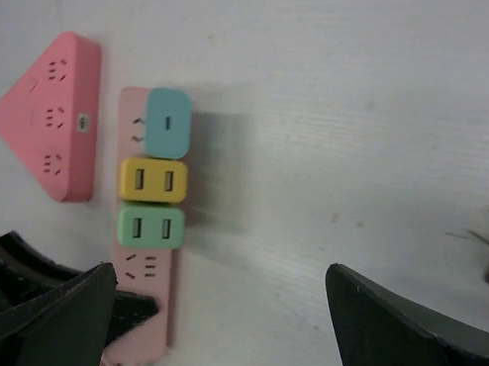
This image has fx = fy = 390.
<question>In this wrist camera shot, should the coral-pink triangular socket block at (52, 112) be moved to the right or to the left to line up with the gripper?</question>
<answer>Right</answer>
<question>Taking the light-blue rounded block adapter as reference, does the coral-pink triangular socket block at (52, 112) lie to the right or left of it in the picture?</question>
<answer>Left</answer>
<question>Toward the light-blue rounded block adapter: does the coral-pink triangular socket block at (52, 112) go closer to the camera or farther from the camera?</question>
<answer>Closer</answer>
